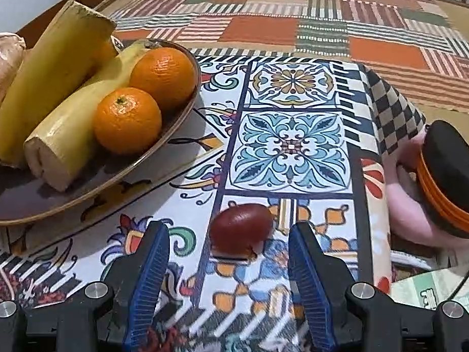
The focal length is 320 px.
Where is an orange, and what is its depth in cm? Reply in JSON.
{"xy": [126, 116], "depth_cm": 14.0}
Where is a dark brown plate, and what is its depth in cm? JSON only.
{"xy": [19, 197], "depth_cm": 15.1}
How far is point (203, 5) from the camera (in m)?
0.908
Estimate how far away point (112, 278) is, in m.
0.079
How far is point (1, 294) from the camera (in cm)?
12.0
